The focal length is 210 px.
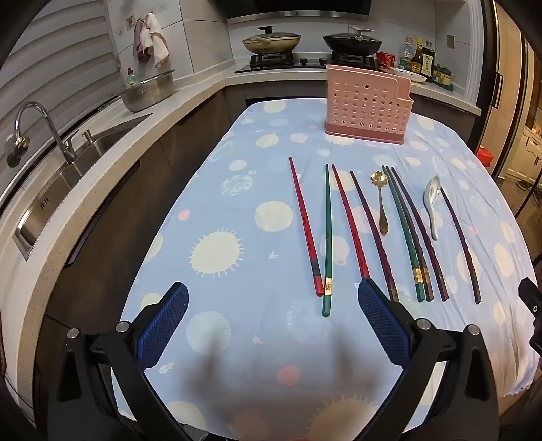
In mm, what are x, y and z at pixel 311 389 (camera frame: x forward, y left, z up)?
(135, -35, -147)

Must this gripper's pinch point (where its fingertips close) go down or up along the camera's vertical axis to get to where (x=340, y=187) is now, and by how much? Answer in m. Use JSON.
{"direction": "up", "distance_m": 0.083}

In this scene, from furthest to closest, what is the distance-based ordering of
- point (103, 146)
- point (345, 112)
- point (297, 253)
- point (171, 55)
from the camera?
point (171, 55), point (103, 146), point (345, 112), point (297, 253)

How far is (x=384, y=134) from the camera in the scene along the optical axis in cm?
37.1

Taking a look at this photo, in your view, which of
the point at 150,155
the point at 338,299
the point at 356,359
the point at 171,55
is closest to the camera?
the point at 356,359

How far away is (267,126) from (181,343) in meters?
0.445

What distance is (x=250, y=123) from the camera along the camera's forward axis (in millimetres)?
470

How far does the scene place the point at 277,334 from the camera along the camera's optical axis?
0.173m

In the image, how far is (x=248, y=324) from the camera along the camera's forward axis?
0.182m

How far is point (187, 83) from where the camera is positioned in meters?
0.782

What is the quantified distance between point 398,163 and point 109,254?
0.608 m

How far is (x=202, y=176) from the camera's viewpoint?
1.130 feet

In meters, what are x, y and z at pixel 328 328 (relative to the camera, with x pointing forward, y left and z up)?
(0.172, -0.053, -0.102)

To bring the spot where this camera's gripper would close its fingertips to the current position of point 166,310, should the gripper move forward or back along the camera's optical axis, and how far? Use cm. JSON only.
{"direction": "back", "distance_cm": 4.8}

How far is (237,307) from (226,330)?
0.089 ft

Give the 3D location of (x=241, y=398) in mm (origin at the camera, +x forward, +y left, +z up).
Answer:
(133, 27, -157)

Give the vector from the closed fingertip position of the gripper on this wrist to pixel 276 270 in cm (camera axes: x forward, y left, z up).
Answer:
(8.8, -0.5, -1.9)

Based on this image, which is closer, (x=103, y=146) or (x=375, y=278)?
(x=375, y=278)

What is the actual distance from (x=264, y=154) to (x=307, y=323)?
292 mm

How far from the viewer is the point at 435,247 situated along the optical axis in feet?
0.684

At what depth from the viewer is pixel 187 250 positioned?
0.808ft

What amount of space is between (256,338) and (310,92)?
36.15 inches

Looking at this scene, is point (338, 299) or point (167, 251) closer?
point (338, 299)

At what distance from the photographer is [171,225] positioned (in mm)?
277

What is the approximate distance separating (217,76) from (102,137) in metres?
0.616

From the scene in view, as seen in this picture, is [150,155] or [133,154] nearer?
[133,154]

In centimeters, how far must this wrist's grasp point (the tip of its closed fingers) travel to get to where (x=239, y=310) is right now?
8.8
